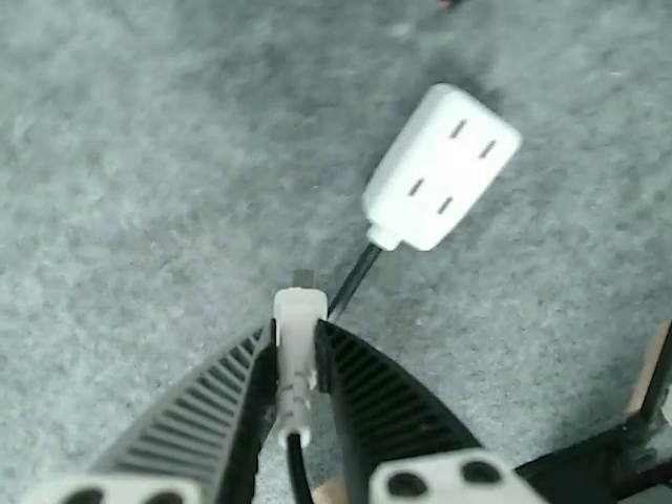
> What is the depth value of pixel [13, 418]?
22.7 centimeters
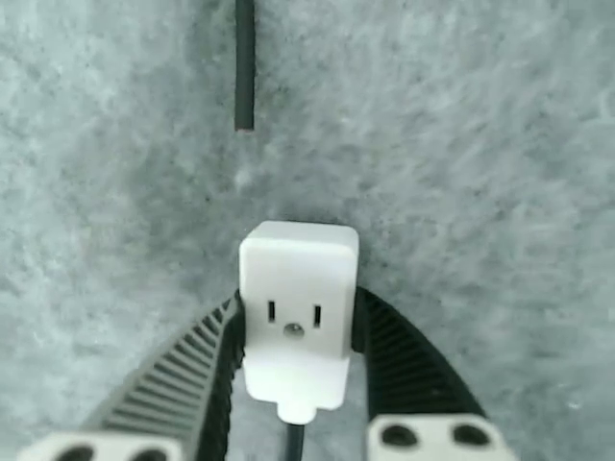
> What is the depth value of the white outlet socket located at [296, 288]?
10.9 centimeters
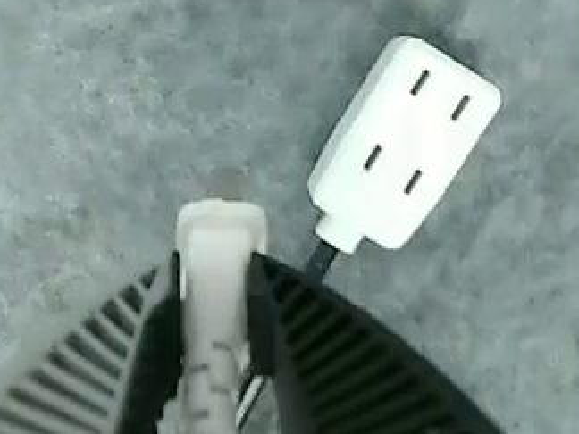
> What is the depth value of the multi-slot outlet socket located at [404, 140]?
20.6 centimeters
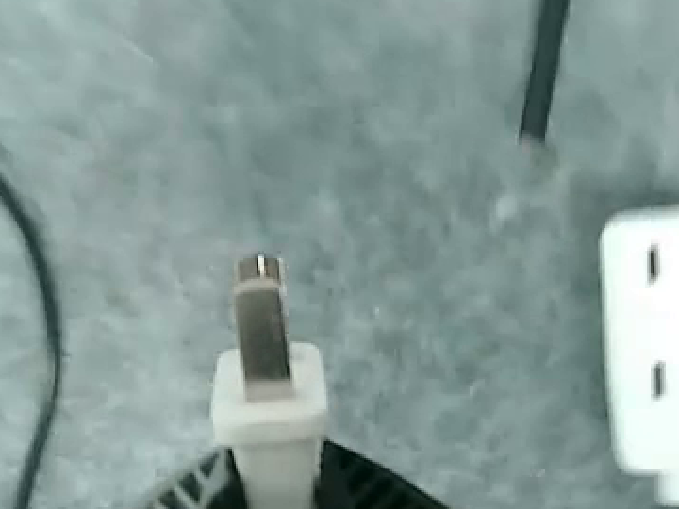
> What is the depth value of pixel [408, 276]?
19.1 centimeters
